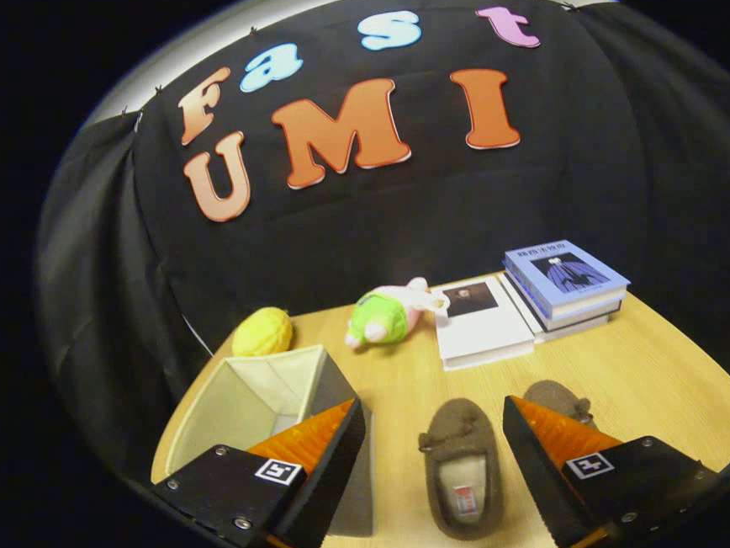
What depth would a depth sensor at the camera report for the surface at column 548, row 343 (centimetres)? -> about 36.9cm
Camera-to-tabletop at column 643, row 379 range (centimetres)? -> about 20.2cm
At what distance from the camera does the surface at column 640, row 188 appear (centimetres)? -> about 50.9cm
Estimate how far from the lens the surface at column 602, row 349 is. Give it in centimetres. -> about 29.5cm
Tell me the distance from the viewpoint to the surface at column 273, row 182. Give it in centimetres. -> about 77.0cm
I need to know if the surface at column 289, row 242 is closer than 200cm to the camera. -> yes
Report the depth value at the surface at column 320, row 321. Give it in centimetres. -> about 76.7cm
